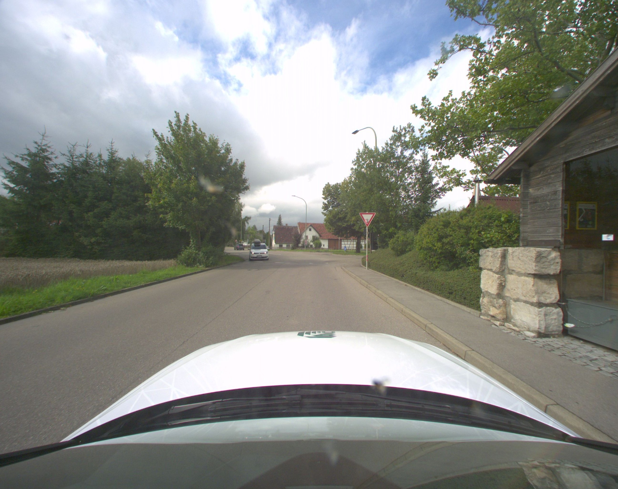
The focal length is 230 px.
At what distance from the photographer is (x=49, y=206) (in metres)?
16.5

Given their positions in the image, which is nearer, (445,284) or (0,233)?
(445,284)

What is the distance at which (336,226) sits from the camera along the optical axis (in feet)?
96.6

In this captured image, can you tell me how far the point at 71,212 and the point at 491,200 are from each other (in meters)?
25.1

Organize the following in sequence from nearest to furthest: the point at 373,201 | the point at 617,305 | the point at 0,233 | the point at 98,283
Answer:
1. the point at 617,305
2. the point at 98,283
3. the point at 373,201
4. the point at 0,233

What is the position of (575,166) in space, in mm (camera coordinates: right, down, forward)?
(4534, -1311, 4003)

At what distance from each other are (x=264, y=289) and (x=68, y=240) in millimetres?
18391

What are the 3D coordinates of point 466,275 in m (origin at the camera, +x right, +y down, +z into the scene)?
(3.55, 0.75, 5.37)

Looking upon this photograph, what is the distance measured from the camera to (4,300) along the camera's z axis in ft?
17.1

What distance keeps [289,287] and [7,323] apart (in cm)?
625

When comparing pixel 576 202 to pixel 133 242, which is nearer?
pixel 576 202

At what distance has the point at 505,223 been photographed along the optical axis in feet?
15.9

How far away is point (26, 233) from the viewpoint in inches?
644

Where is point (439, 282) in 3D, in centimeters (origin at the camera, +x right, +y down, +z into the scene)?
(313, 96, 574)

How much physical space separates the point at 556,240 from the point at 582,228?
51 cm

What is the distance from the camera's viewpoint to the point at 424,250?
23.0 ft

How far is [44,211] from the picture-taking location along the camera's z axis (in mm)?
17313

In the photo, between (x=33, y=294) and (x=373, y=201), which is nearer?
(x=33, y=294)

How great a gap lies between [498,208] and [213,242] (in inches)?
729

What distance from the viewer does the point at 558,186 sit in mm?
3979

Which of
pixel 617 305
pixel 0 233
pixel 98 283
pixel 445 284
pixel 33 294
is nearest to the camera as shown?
pixel 617 305

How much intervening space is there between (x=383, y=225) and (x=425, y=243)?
6749mm

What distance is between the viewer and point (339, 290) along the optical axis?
7463 mm
